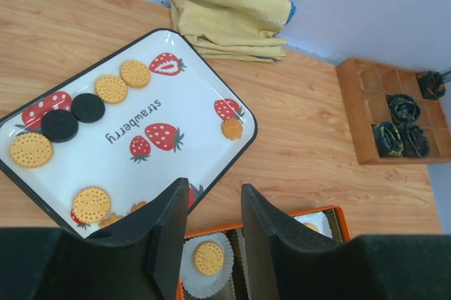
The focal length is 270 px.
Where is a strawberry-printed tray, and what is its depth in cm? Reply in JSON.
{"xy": [155, 142], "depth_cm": 43.5}
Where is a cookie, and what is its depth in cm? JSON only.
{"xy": [31, 147], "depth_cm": 35.3}
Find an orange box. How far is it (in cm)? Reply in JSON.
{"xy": [339, 215], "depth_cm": 48.9}
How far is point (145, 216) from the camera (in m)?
0.09
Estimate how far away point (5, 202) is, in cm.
33.3
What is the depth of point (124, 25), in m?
0.47
